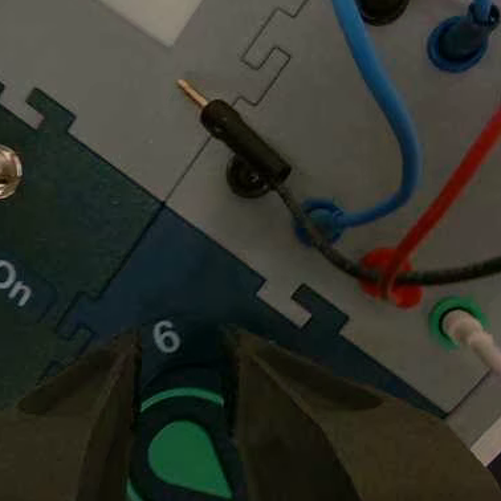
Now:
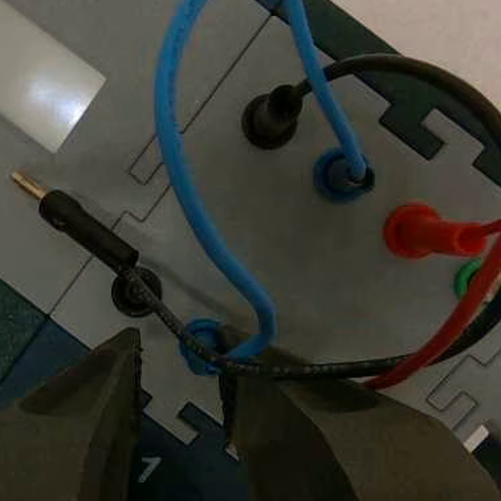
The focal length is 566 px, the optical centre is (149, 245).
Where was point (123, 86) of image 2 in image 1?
out of view
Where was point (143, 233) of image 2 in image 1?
[258, 117]
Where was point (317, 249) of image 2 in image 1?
[432, 123]
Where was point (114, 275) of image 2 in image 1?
[233, 160]
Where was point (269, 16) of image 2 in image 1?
out of view
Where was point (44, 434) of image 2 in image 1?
on the gripper
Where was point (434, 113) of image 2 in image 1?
out of view
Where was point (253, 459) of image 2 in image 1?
on the gripper
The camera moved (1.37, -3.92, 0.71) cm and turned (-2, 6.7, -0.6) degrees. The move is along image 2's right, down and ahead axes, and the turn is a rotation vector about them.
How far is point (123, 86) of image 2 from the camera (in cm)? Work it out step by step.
In image 1: out of view, so can't triangulate
Depth ≈ 15.2 cm
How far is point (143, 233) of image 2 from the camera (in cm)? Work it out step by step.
In image 1: (258, 117)
Lens distortion: small
Corrected for the turn = (258, 117) rotated by (2, -6.7, 0.6) degrees = (193, 99)
Disparity in y = 99 − 233 = -134 px
Pixels from centre = 99 − 245 = -146 px
Depth = (focal length × move down − pixels from centre × move ahead) / disparity = (566 × (-3.92) − (-146) × 0.71) / (-134) = (-2218.72 − (-103.66)) / (-134) = -2115.06 / (-134) = 15.8 cm
